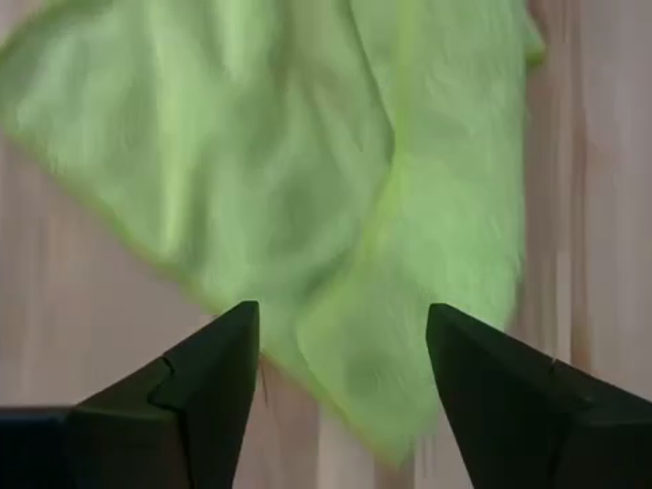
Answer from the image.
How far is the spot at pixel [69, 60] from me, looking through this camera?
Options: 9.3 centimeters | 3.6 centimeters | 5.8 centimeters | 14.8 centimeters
14.8 centimeters
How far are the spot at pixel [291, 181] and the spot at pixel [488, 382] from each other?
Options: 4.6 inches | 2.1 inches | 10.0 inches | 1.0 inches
4.6 inches
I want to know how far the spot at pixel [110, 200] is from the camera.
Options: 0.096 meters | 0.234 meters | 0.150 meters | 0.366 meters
0.150 meters
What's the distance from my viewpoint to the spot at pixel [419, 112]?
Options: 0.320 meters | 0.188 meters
0.188 meters
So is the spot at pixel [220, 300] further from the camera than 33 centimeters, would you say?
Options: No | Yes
No
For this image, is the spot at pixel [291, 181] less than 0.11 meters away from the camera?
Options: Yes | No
No
